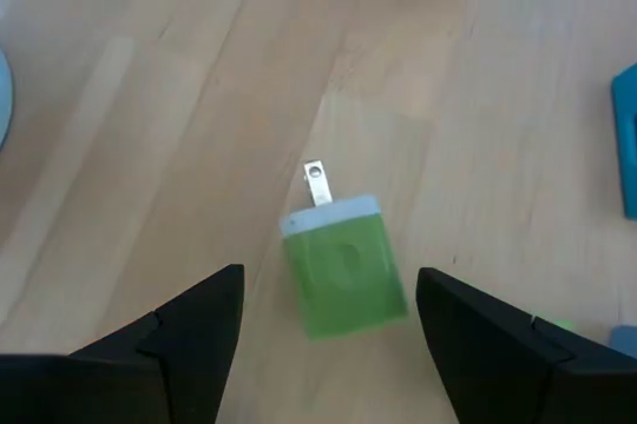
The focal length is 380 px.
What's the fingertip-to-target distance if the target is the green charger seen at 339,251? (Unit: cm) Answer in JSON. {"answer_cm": 0.9}
